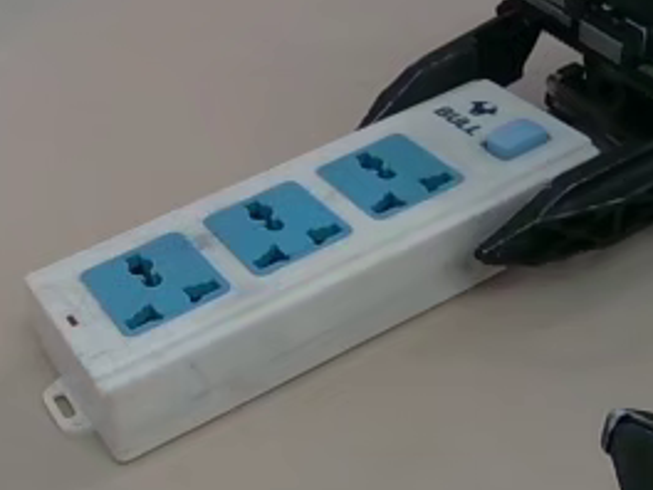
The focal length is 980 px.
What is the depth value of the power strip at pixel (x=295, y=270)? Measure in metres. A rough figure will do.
0.29

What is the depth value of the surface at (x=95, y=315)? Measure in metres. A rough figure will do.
0.28

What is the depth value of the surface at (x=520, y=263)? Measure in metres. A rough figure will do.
0.31

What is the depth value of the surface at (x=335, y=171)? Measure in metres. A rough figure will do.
0.32

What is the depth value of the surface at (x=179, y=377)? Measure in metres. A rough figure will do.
0.27

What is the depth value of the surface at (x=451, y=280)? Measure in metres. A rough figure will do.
0.31

